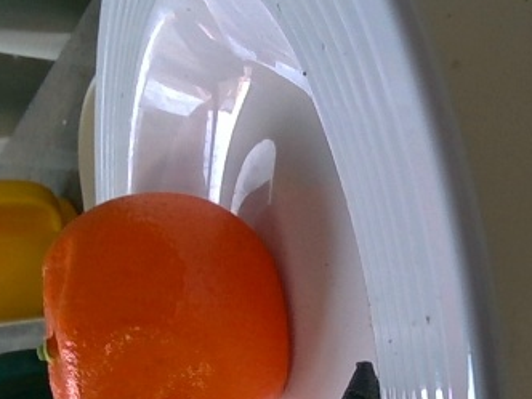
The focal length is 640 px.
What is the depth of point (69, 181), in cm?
34.2
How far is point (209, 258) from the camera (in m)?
0.145
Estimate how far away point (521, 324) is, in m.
0.137
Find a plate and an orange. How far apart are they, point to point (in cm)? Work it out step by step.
Plate: at (271, 87), depth ~ 16.2 cm
Orange: at (164, 295), depth ~ 13.8 cm
Difference across the image ~ 5.5 cm
Depth difference = 16.2 - 13.8 = 2.4 cm
Total distance = sqrt(difference across the image**2 + depth difference**2) = sqrt(5.5**2 + 2.4**2) = 6.0 cm
